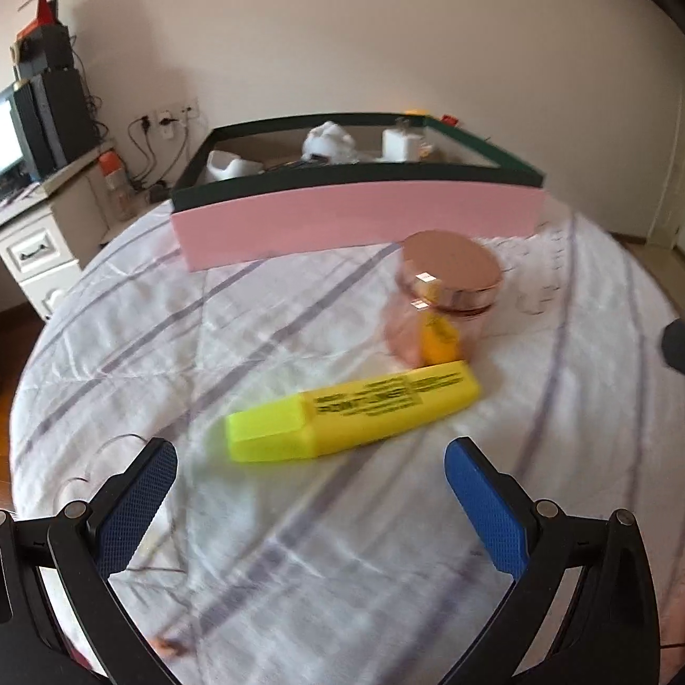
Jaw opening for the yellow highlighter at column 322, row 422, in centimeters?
Approx. 2.4cm
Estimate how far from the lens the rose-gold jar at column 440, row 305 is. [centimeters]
Approx. 11.5cm
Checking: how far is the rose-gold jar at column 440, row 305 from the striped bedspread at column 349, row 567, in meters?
Approx. 0.099m
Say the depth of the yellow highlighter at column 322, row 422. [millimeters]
Approx. 114mm
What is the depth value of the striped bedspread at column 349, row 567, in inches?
Approx. 3.5in
